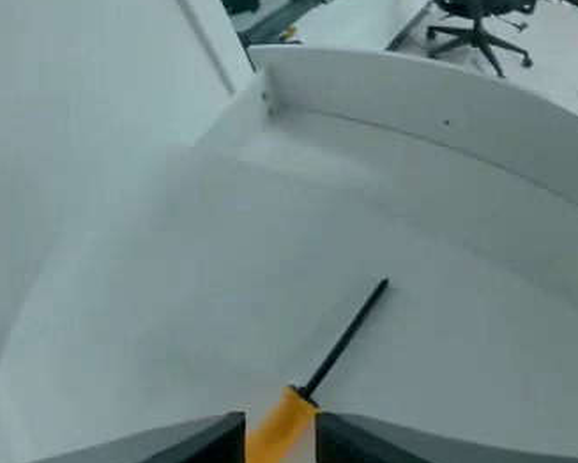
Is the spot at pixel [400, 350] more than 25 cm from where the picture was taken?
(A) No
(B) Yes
A

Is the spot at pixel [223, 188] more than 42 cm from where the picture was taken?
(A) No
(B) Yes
A

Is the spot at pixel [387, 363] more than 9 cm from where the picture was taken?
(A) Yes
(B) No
A

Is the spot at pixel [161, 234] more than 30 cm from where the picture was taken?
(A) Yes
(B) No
B

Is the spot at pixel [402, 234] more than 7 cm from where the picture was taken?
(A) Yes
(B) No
A

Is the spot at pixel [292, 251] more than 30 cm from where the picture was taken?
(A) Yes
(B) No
B

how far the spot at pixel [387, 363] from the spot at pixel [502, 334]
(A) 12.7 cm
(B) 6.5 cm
B

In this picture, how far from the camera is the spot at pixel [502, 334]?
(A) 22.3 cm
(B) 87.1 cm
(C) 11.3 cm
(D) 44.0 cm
C

